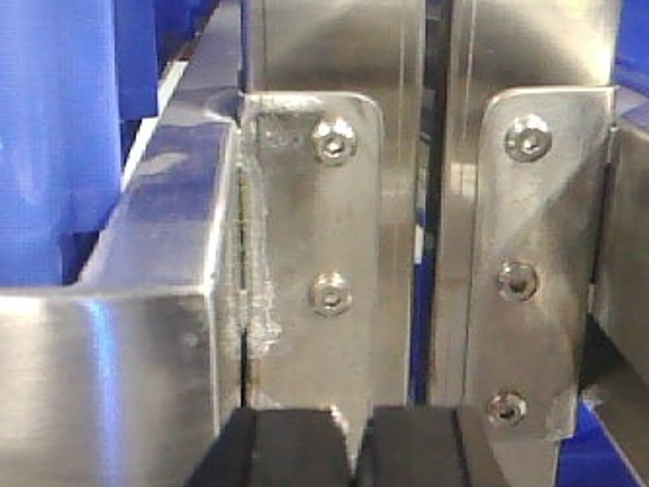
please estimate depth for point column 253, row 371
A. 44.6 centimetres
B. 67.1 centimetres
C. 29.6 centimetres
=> C. 29.6 centimetres
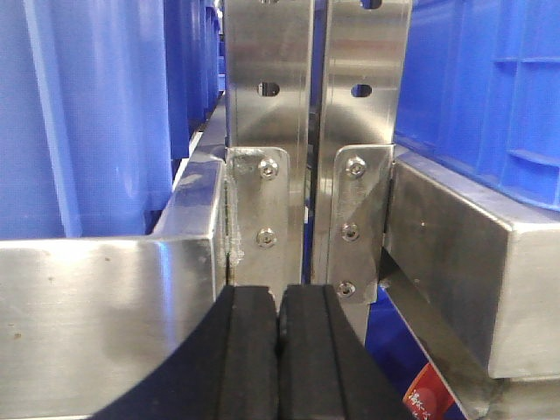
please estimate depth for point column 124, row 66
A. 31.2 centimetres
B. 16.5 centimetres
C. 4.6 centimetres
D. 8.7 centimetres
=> B. 16.5 centimetres
